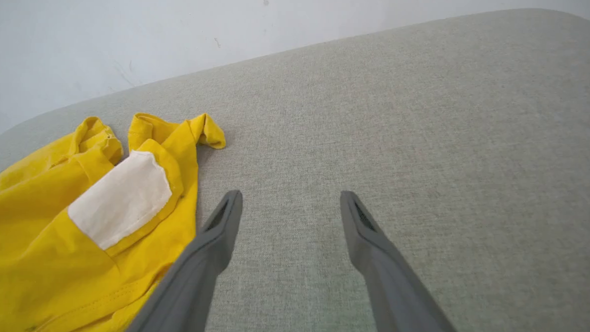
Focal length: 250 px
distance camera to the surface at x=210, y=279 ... 0.07 metres
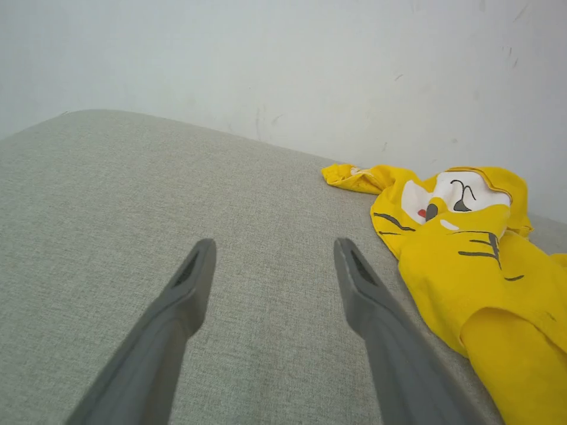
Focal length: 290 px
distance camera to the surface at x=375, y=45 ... 0.49 metres
